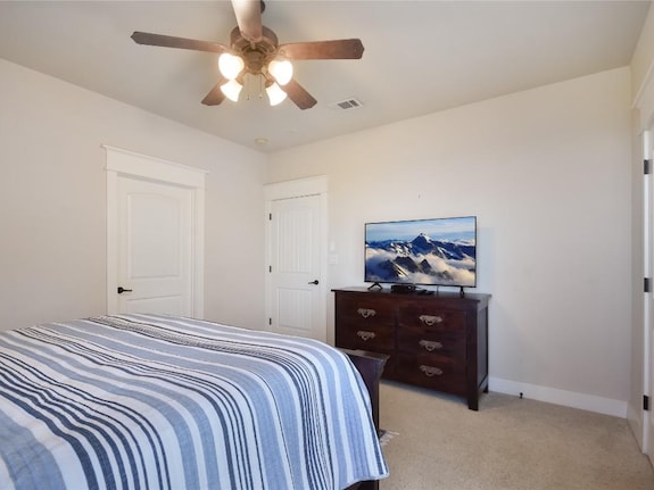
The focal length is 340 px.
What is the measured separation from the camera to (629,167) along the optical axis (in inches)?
99.5

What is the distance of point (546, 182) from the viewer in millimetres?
2813

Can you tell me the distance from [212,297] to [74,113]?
211 centimetres

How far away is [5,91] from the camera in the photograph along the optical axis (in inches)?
92.7

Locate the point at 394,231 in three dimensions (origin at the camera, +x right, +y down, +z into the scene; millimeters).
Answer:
(663, -135, 3394)

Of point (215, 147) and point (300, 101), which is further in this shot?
point (215, 147)

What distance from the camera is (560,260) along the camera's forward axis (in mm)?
2751

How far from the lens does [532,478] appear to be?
1.83m

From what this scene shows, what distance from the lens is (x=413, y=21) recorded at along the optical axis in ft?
6.65

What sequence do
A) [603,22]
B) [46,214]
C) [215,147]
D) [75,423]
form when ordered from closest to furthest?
[75,423], [603,22], [46,214], [215,147]

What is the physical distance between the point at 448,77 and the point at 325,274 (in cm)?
230

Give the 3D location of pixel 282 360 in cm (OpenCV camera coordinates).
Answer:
(-16, 42, 124)

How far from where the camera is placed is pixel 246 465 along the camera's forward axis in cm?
94

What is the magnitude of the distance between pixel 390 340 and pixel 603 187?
79.4 inches

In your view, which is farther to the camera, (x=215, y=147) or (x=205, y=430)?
(x=215, y=147)

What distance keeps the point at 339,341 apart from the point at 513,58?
2.69m

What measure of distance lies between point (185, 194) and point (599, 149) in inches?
146

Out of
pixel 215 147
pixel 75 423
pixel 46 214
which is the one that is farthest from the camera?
pixel 215 147

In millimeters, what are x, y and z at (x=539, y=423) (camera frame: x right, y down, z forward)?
(1485, 1249, 2422)

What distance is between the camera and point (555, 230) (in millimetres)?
2768

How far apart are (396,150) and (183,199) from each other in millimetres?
2298

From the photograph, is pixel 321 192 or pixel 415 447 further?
pixel 321 192

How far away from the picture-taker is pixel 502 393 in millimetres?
2936
